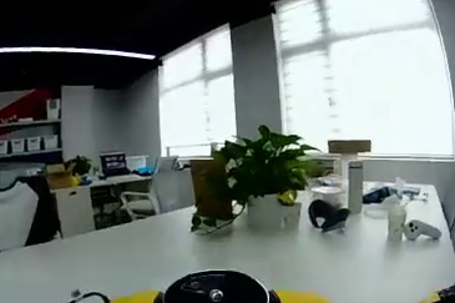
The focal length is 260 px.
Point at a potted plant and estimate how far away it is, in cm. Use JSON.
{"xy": [264, 172], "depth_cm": 89.2}
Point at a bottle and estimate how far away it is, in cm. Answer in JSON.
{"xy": [355, 166], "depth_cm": 97.2}
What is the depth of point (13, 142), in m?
3.50
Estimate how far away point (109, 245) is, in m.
0.83
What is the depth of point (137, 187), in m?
3.21
